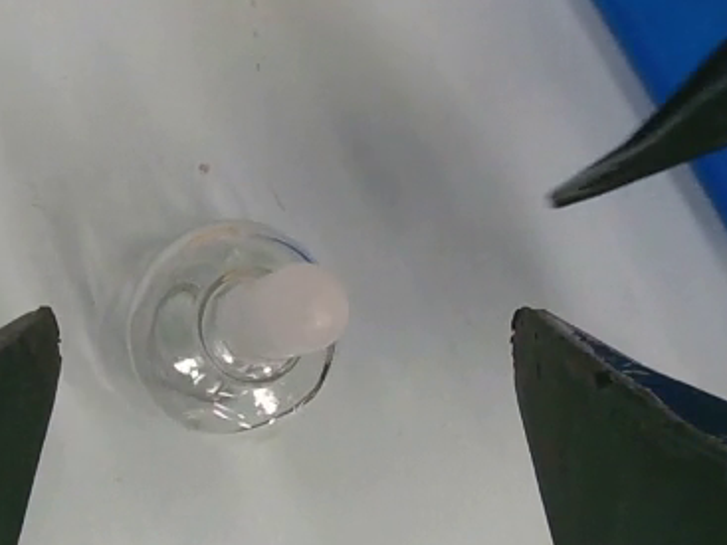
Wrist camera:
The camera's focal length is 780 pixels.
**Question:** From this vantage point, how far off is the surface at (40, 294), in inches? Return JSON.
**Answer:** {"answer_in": 11.1}

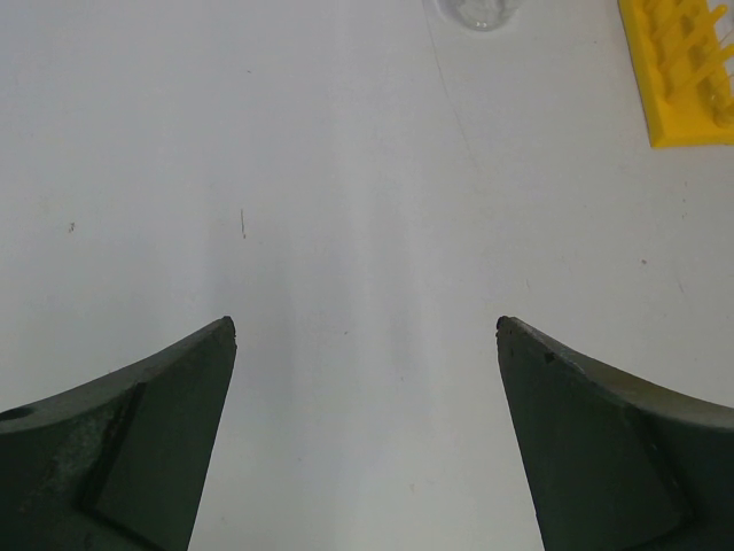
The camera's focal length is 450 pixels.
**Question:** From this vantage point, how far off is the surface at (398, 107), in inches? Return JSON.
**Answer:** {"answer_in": 15.6}

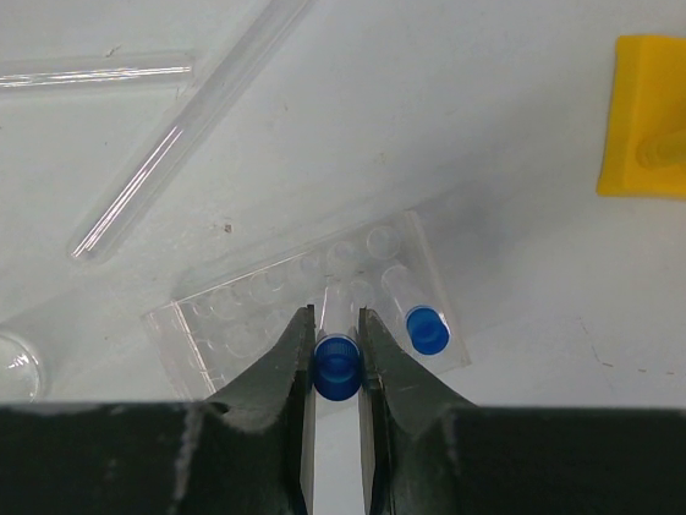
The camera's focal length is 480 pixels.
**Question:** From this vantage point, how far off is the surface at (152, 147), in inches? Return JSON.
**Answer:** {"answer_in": 9.4}

